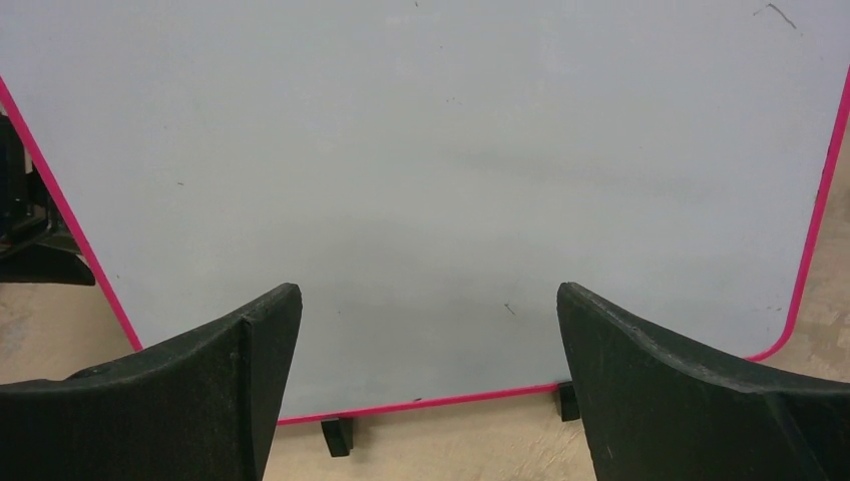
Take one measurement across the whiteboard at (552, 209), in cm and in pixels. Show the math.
True span ≈ 42.0 cm
Opposite edges: (64, 209), (821, 209)
Apparent span = 821 − 64 = 757 px
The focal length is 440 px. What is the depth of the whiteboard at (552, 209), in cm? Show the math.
Distance = focal length × true span / apparent span = 440 × 42.0 / 757 = 24.4 cm
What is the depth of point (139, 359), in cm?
8.4
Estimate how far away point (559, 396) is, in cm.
28.9
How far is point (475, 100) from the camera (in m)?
0.214
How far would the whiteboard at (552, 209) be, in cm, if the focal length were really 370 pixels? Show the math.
Distance = focal length × true span / apparent span = 370 × 42.0 / 757 = 20.5 cm
